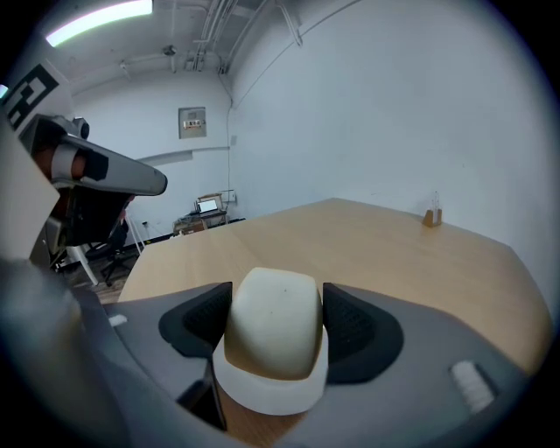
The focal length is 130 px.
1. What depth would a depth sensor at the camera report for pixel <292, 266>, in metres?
The estimated depth of pixel <292, 266> from the camera is 0.26 metres.
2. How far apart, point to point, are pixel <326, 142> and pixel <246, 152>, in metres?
The distance separating pixel <326, 142> and pixel <246, 152> is roughly 1.19 metres.
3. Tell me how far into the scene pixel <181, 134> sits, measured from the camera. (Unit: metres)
Relative to the camera, pixel <181, 134> sits at a depth of 1.44 metres.
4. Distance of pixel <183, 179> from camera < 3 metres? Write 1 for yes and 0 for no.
1
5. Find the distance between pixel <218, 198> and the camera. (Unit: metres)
From where the picture was taken, pixel <218, 198> is about 1.79 metres away.
